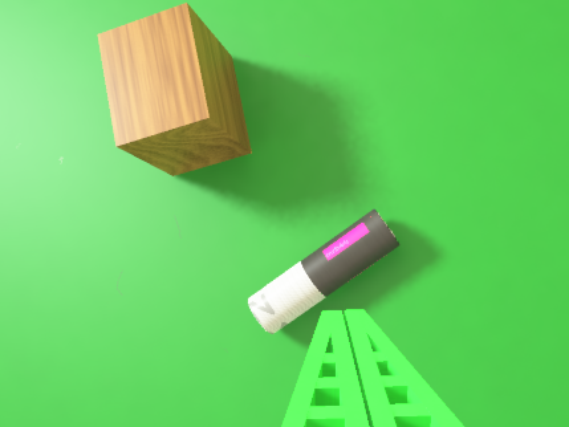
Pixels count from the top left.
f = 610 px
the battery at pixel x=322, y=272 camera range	0.241 m
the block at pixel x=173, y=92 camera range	0.237 m
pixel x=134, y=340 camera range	0.278 m
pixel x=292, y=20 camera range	0.284 m
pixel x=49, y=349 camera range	0.289 m
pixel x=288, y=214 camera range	0.268 m
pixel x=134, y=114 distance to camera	0.240 m
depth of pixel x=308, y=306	0.247 m
